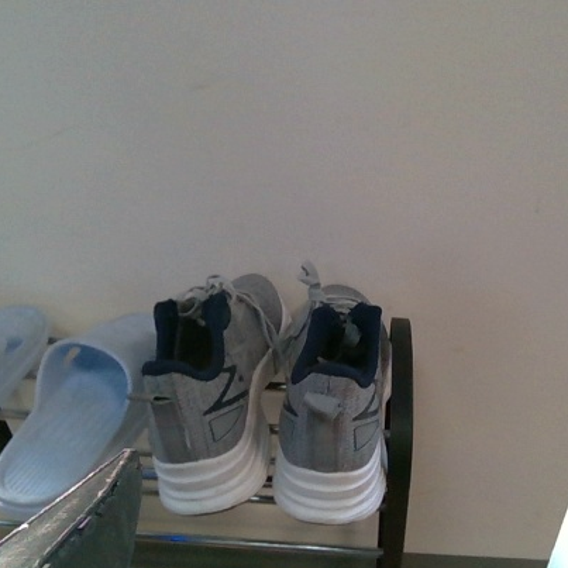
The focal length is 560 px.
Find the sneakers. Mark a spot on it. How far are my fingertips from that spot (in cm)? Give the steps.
Where the fingertips would meet: pixel (374, 471), depth ≈ 10.0 cm
Sneakers: pixel (210, 396), depth ≈ 39.3 cm
Forward = object depth - fingertip depth = 39.3 - 10.0 = 29.3 cm
Right of the fingertips ≈ -9.1 cm
Down from the fingertips ≈ 1.4 cm
Distance = √(forward² + right² + down²) = √(29.3² + (-9.1)² + 1.4²) = 30.7 cm
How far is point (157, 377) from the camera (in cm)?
38.6
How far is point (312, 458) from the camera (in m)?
0.394
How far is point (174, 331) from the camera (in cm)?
40.8
